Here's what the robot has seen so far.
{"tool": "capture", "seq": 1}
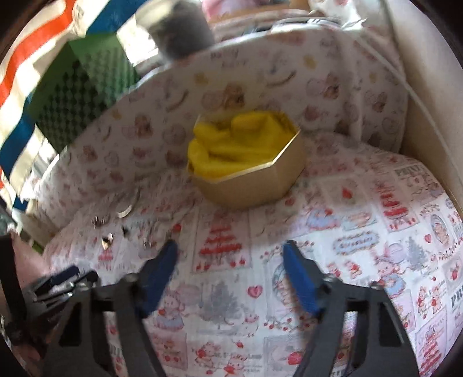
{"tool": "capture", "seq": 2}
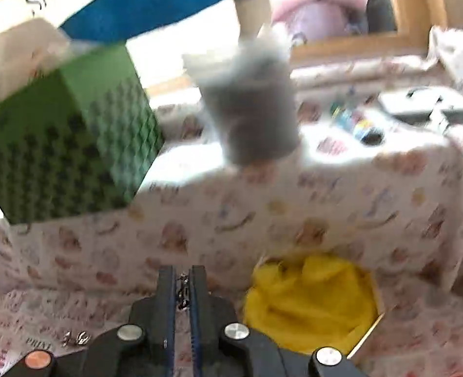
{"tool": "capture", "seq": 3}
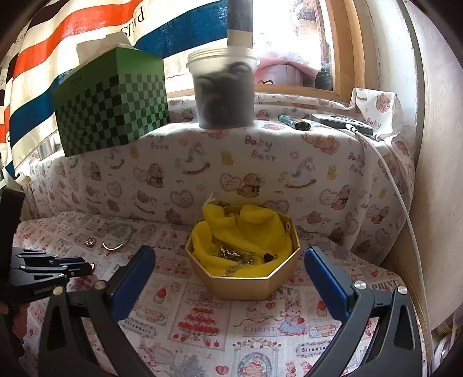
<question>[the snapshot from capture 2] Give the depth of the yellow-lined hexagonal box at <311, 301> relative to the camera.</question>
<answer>around 26 cm</answer>
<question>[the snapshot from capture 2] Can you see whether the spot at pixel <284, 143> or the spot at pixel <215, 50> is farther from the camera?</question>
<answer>the spot at pixel <284, 143></answer>
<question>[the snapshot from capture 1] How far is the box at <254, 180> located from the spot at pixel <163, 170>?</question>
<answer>around 19 cm</answer>
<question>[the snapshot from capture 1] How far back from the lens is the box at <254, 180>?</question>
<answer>around 14 cm</answer>
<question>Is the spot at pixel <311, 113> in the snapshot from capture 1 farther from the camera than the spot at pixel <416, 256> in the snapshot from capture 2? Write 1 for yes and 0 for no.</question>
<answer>0</answer>
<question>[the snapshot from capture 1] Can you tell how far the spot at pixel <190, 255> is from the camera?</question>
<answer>around 15 cm</answer>
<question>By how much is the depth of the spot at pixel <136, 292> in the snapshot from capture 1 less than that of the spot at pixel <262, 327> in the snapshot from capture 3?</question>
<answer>6 cm</answer>
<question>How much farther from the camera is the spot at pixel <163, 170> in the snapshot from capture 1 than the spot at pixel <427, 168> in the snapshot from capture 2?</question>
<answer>6 cm</answer>
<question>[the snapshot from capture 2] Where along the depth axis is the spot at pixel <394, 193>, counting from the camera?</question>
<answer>around 23 cm</answer>
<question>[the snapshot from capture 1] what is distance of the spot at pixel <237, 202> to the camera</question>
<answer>around 16 cm</answer>
